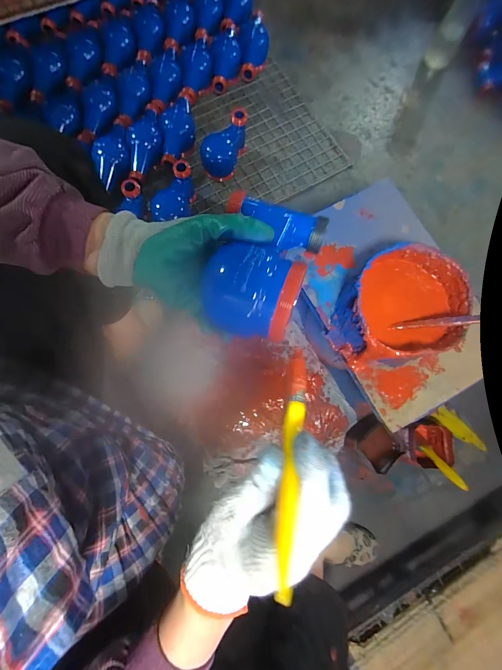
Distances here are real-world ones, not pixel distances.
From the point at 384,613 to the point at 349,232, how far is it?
0.69m

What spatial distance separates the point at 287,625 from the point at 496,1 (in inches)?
65.39

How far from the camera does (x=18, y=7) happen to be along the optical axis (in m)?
0.81

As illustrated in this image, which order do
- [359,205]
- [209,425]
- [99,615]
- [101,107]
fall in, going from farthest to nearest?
[101,107] > [209,425] > [359,205] > [99,615]

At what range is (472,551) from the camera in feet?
1.77

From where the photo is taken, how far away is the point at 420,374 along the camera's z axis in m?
0.47

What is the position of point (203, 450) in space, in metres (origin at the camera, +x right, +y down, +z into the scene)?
(-0.101, 0.242, 0.610)

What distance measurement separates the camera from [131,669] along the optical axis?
208 millimetres

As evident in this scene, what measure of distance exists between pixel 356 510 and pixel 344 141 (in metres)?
0.98

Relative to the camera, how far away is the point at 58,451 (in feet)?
0.94

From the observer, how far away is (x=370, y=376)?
46.9cm

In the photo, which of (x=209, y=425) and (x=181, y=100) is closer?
(x=209, y=425)

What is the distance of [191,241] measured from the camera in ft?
0.87

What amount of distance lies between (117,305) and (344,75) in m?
1.00

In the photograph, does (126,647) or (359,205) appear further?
(359,205)

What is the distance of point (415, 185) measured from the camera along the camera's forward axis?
2.746ft

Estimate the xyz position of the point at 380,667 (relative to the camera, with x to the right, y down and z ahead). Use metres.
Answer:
(0.216, 0.557, 0.482)

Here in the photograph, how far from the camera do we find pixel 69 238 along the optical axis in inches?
10.39

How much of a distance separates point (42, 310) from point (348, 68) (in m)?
1.10

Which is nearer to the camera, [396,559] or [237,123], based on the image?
[396,559]

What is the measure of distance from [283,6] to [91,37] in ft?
2.35

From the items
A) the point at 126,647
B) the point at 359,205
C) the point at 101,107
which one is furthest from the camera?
the point at 101,107

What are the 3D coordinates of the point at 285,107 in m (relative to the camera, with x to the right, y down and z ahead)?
(0.103, -0.682, 0.891)
